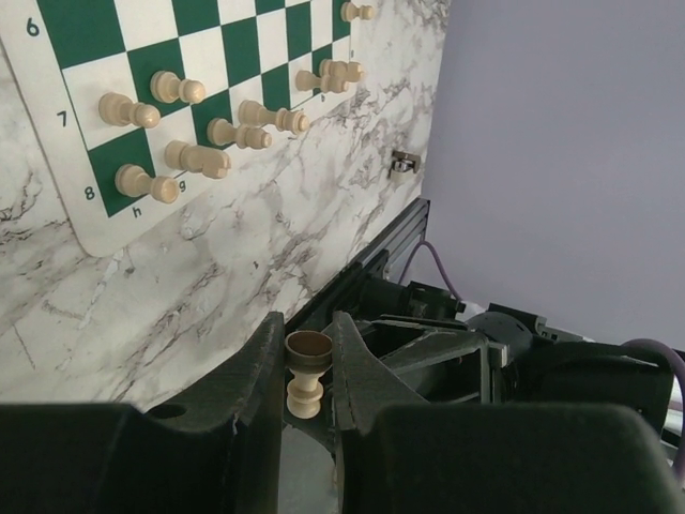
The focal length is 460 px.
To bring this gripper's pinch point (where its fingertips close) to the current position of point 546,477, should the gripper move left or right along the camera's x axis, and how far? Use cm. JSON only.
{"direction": "right", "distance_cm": 2.5}

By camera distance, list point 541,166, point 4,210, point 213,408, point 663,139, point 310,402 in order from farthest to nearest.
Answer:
point 541,166
point 663,139
point 4,210
point 310,402
point 213,408

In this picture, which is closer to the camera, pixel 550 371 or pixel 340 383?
pixel 340 383

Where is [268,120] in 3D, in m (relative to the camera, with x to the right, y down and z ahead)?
(-0.051, -0.093, 0.314)

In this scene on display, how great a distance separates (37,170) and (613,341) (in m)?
0.93

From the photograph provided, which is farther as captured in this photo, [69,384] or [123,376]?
[123,376]

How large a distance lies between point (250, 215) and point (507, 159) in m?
0.58

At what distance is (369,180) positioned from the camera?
1.937ft

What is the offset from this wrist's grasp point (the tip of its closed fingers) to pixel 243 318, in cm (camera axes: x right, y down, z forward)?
(-7.4, 3.2, 24.7)

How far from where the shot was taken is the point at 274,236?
1.338 feet

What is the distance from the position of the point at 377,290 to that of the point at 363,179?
16.0 centimetres

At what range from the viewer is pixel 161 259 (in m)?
0.28

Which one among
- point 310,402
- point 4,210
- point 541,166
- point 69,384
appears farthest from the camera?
point 541,166

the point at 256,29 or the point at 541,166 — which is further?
the point at 541,166

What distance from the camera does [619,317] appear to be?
0.83 meters

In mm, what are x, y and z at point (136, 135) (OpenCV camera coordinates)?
(-109, -64, 243)

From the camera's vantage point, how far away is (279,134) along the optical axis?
0.37 m

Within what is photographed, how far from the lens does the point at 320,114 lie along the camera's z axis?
422 millimetres

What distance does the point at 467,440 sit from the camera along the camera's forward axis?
33 millimetres

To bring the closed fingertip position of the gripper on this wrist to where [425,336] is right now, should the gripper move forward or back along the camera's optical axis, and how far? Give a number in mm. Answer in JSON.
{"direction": "forward", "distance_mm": 57}

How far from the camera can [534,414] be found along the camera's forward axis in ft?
0.11

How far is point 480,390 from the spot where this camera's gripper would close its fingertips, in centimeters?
9.7

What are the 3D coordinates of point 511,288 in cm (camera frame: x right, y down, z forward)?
(32.3, 6.1, 89.5)

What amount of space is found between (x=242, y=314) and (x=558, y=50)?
24.84 inches

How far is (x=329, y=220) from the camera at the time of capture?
0.51 meters

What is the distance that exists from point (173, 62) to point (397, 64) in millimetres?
379

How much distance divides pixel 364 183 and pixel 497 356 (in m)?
0.40
